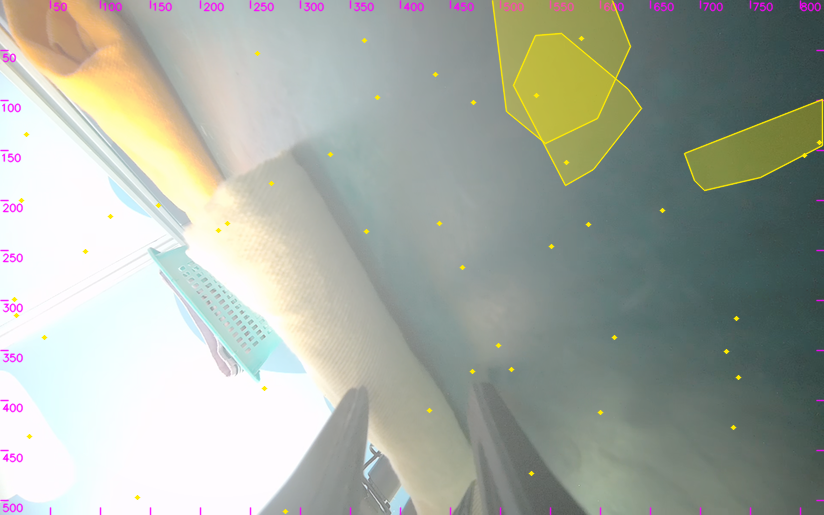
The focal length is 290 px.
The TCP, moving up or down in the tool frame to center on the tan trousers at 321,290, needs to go 3.4cm up.
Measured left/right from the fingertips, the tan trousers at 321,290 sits 3.5cm left.
